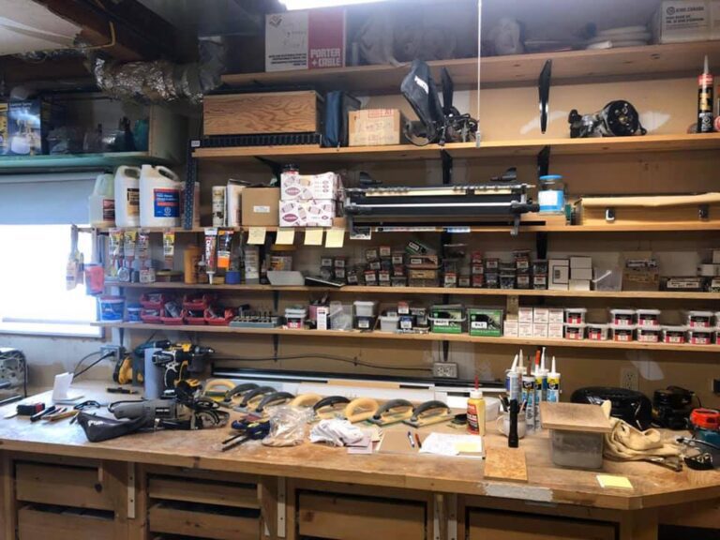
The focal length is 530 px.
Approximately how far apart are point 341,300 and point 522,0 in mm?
1737

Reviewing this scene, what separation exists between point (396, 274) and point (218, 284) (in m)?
0.96

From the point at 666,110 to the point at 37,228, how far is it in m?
3.72

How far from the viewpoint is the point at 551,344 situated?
243cm

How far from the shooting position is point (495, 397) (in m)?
2.57

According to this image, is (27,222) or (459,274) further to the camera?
(27,222)

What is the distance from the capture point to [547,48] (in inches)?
92.4

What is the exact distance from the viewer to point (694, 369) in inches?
98.5

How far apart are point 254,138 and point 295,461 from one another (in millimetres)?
1532

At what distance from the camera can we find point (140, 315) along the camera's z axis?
292 centimetres

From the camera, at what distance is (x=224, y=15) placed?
2.68 m

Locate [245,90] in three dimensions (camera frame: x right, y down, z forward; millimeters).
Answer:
(-565, -884, 2592)

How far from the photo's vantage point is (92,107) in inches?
124

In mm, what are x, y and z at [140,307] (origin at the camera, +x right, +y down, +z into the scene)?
(-1230, 207, 2945)

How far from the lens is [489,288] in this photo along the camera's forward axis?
8.38 feet

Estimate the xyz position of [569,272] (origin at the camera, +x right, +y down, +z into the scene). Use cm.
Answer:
(98, 1, 247)

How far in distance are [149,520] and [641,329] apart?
7.36 ft

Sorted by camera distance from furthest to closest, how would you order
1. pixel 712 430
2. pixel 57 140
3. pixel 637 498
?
pixel 57 140 > pixel 712 430 > pixel 637 498

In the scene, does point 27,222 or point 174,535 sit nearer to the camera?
point 174,535

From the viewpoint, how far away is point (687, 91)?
2.45 metres

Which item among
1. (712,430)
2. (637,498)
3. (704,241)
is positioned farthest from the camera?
(704,241)

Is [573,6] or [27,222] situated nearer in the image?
[573,6]

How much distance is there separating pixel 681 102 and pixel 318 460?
2.27 m
